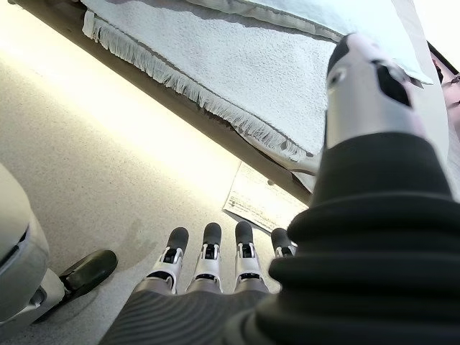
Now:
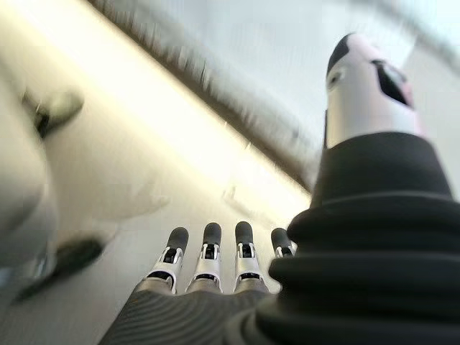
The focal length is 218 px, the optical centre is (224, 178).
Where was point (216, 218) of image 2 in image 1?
hidden
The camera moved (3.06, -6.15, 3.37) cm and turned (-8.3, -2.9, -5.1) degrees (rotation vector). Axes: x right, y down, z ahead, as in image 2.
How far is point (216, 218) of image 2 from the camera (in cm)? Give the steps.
Same point in image 1: hidden, so can't triangulate
Depth by eye ≈ 64.5 cm
